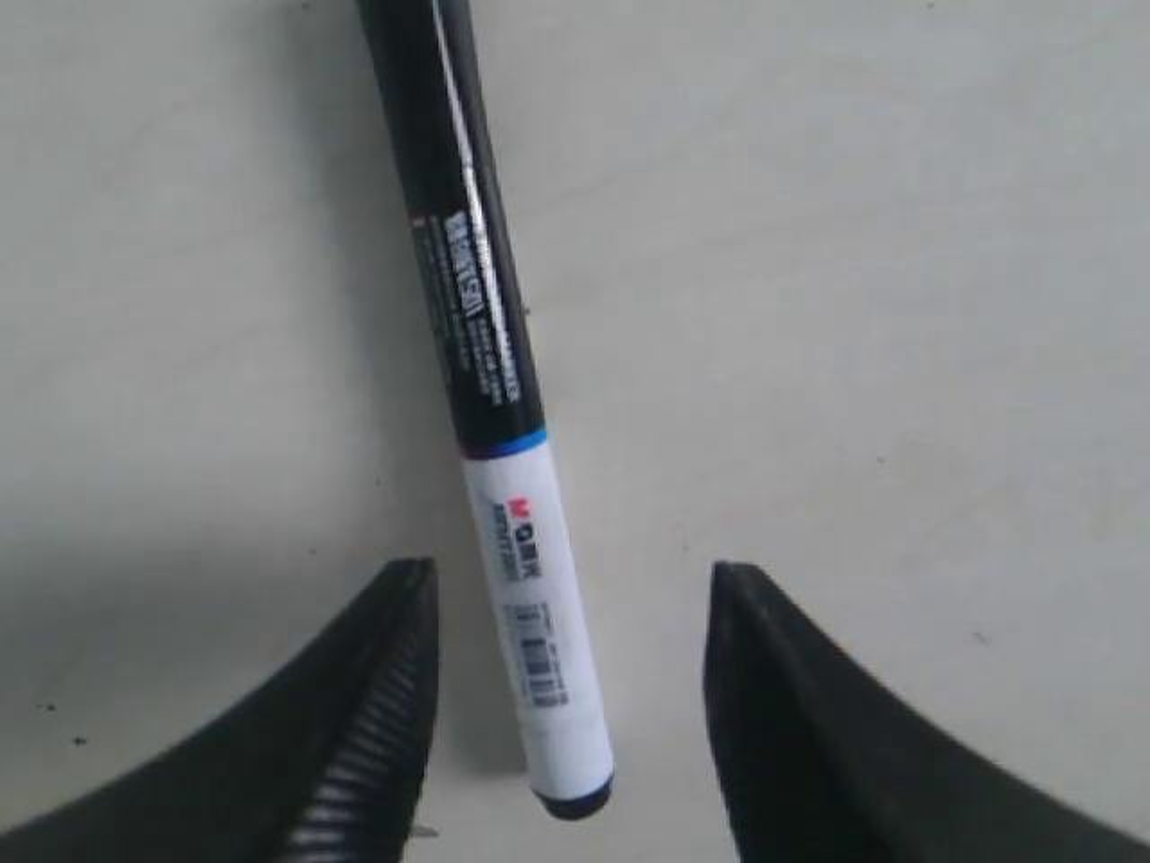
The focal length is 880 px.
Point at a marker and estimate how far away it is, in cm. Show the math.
Pixel: (484, 360)
Edges: (451, 413), (539, 394)
Size in the image = sqrt((539 - 451)**2 + (413 - 394)**2) = 90 px
Actual size ~ 1.4 cm
Distance = focal length * actual size / size in the image = 880 * 1.4 / 90 = 13.7 cm
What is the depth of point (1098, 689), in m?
0.16
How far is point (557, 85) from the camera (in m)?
0.14
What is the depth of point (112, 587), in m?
0.16
